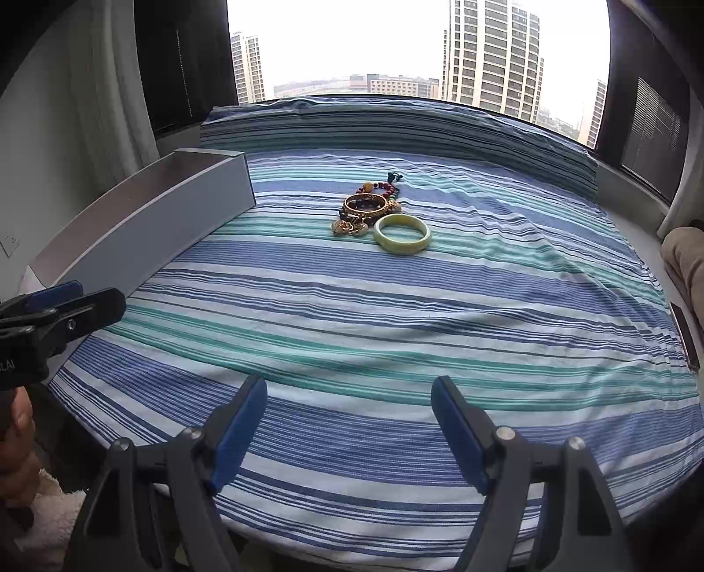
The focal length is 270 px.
Q1. Find the depth of the surface at 375,422.
A1. around 19.7cm

Q2. The surface at 501,339 is less than 38cm from camera, true? (Y/N)
A2. Y

Q3. Find the distance between the surface at 530,403 and the camera.
A3. around 19.2cm

